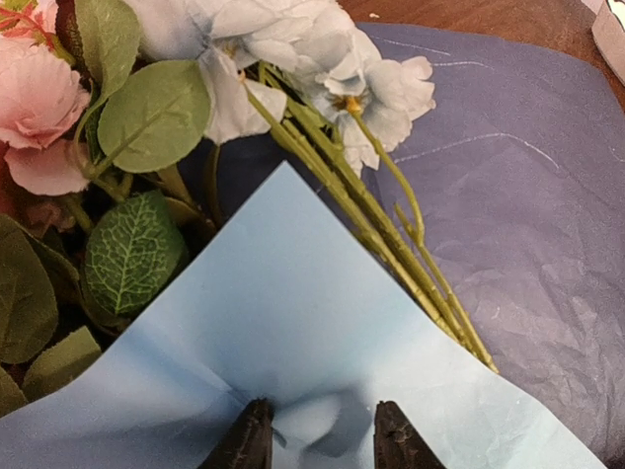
The surface at (580, 67) and the surface at (489, 404): distance?
[A] 54 cm
[B] 29 cm
B
closest to cam between the surface at (576, 337) and the surface at (580, 67)?
[A] the surface at (576, 337)
[B] the surface at (580, 67)
A
Is the surface at (504, 347) farther from the camera than the surface at (424, 48)?
[A] Yes
[B] No
B
Find the distance between the surface at (489, 404) and the camera.
[A] 9 cm
[B] 19 cm
A
